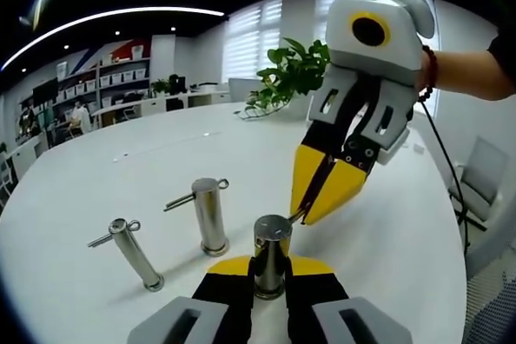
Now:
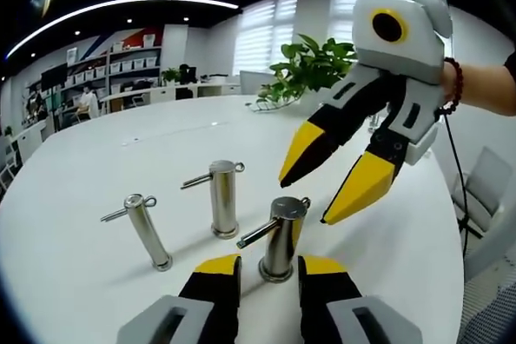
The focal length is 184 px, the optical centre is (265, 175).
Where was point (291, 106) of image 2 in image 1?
[280, 111]
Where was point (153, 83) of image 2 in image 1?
[143, 95]
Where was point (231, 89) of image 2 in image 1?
[221, 96]
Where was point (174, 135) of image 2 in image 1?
[163, 148]
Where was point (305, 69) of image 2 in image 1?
[292, 73]
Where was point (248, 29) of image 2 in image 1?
[235, 36]
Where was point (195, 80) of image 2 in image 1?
[184, 90]
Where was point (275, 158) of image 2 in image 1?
[265, 167]
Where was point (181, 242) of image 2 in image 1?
[171, 262]
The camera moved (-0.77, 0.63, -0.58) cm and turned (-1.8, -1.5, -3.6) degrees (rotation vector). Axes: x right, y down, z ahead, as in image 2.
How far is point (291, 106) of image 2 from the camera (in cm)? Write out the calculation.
Match in image 1: (280, 111)
Lens distortion: small
With the camera's turn undone = (280, 111) rotated by (1.8, 1.5, 3.6) degrees = (289, 106)
Disparity in x = 289 - 291 = -2 px, too small to triangulate
Depth ≈ 77.9 cm
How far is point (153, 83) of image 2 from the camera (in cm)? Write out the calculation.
Match in image 1: (143, 95)
Lens distortion: too large to triangulate
Depth ≈ 291.9 cm
